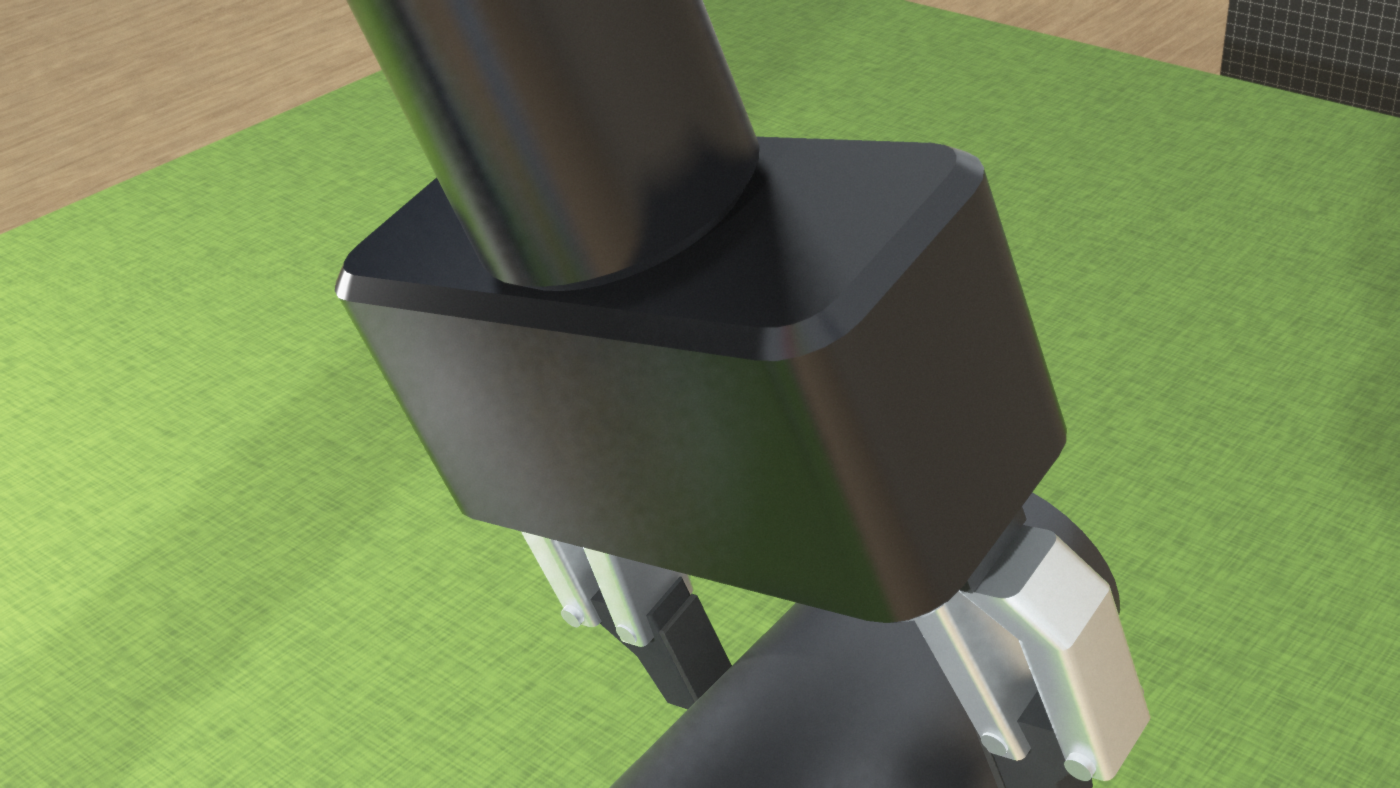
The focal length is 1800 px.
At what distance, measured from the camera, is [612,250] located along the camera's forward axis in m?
0.24

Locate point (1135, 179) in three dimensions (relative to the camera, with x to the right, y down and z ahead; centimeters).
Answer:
(31.6, -15.6, 130.6)

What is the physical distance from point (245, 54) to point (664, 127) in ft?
12.00

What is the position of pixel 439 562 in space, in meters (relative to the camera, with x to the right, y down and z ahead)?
(-0.138, 0.090, 0.956)

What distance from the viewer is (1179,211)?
1.26m

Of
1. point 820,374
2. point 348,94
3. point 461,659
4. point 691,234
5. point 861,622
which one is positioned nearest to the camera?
point 820,374

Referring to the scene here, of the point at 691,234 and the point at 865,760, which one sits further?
the point at 865,760

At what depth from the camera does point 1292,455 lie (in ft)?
3.31

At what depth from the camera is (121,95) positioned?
3.55 meters

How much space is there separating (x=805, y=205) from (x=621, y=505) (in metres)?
0.06

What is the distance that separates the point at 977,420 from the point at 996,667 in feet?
0.16

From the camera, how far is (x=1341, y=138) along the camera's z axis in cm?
135.1

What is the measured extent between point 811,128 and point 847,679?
1.13m

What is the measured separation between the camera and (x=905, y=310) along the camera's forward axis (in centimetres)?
23.0

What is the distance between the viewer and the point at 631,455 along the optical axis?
259 mm

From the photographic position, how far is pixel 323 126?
144.0 centimetres

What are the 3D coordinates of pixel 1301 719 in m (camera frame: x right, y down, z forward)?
(0.278, 0.151, 0.832)

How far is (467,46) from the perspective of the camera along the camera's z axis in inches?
8.89

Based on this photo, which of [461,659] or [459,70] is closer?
[459,70]

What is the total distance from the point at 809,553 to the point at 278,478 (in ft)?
2.69

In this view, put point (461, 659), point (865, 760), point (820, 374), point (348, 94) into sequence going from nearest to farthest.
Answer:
point (820, 374) < point (865, 760) < point (461, 659) < point (348, 94)

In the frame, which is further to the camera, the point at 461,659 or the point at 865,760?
the point at 461,659

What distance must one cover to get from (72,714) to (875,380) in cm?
73.3
